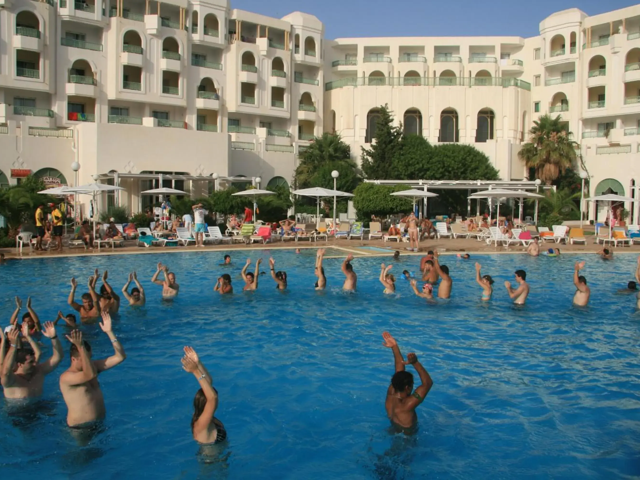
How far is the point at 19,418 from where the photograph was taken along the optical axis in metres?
6.40

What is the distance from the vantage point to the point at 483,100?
40.9m

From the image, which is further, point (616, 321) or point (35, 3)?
point (35, 3)

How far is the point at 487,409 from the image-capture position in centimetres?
692

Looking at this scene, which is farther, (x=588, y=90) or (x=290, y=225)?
(x=588, y=90)

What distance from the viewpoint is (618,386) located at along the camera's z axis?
7619 mm

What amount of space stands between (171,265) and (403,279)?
6.54 meters

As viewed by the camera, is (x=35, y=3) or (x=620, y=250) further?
(x=35, y=3)

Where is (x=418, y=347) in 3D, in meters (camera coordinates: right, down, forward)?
(1.49, 1.64, 9.17)

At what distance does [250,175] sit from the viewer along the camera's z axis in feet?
121

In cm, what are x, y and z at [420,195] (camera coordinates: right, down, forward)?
(425, -188, 2564)

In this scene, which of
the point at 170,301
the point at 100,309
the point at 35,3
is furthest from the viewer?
the point at 35,3

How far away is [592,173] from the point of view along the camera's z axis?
37392mm

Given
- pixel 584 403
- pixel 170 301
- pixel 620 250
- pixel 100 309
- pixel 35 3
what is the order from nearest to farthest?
pixel 584 403
pixel 100 309
pixel 170 301
pixel 620 250
pixel 35 3

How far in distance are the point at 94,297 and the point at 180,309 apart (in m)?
2.07

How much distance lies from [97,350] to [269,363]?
8.39 feet

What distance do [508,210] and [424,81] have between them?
35.5 feet

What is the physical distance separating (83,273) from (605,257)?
49.9 ft

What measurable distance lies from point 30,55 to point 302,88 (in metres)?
17.4

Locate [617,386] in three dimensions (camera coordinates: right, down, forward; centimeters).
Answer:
(374, 185, 762)

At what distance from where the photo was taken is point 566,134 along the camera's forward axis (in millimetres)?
38103

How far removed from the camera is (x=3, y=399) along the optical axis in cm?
682

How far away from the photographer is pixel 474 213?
38.1 metres
